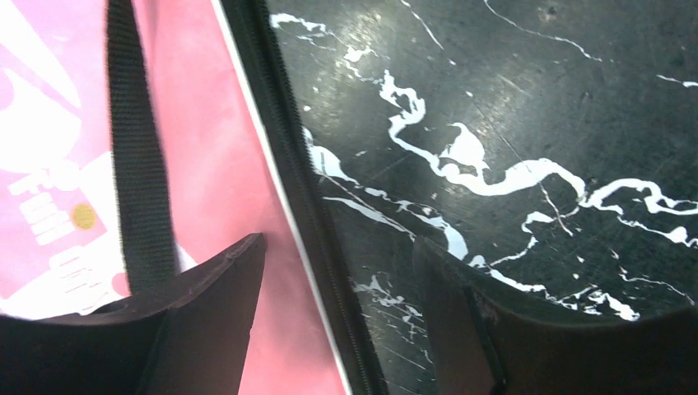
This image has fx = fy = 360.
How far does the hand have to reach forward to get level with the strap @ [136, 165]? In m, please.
0.019 metres from the fingertips.
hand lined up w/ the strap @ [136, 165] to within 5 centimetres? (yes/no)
No.
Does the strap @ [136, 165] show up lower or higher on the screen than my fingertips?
In the photo, the strap @ [136, 165] appears higher than the fingertips.
